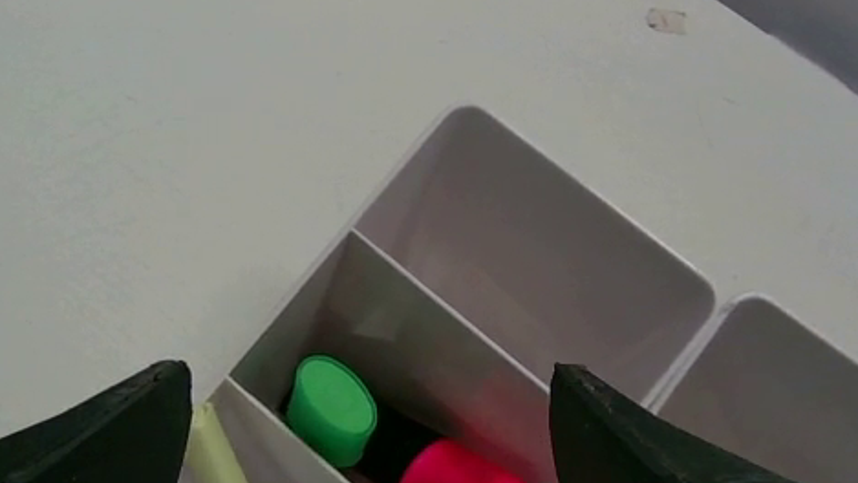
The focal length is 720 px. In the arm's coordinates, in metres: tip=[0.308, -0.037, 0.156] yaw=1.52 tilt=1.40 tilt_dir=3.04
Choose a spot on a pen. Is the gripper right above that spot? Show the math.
Pen: at (213, 463)
Where the gripper would land: (319, 458)
Gap right in the picture ~ -0.029 m
Gap up in the picture ~ -0.002 m
Picture right, in the arm's axes = (cos(yaw), sin(yaw)) = (cos(1.52), sin(1.52)) = (0.051, 0.999)
Picture up, in the arm's axes = (-sin(yaw), cos(yaw)) = (-0.999, 0.051)
Move = gap right * picture right + gap up * picture up = -0.029 * (0.051, 0.999) + (-0.002) * (-0.999, 0.051) = (0.001, -0.029) m
Target = tip + move = (0.308, -0.037) + (0.001, -0.029) = (0.309, -0.066) m
Distance to move = sqrt(0.001**2 + (-0.029)**2) = 0.029 m
Lined up (within 0.02 m)? 0.029 >= 0.02, so no
